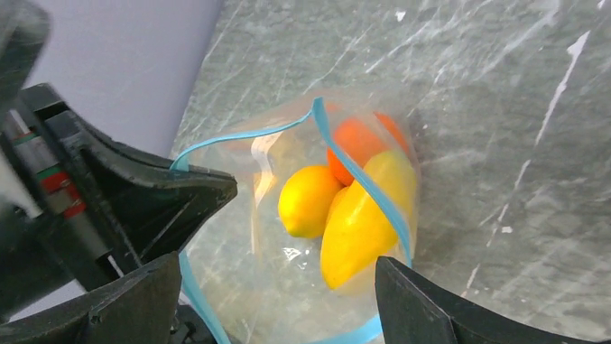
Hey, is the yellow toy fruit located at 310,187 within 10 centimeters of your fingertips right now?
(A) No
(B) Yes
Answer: A
